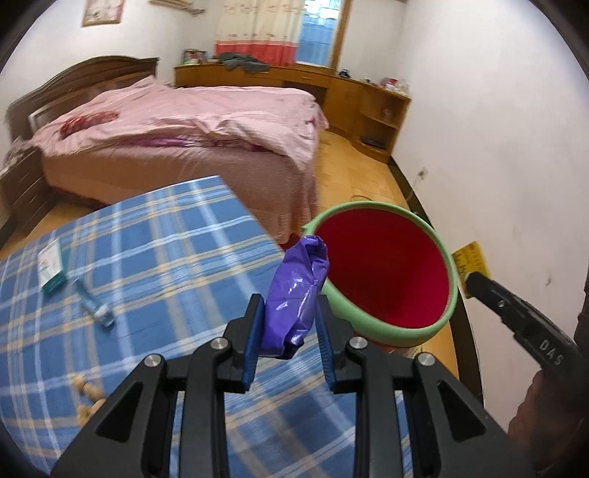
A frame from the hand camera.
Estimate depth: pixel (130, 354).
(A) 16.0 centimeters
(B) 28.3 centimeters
A
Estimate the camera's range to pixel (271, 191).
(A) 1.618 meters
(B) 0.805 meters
B
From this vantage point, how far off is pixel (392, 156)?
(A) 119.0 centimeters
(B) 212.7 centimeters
B
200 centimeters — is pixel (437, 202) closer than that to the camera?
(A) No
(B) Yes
B
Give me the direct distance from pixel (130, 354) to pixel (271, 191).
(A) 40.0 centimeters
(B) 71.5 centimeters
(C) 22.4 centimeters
B
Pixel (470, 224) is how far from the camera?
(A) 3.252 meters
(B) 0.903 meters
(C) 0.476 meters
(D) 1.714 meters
B
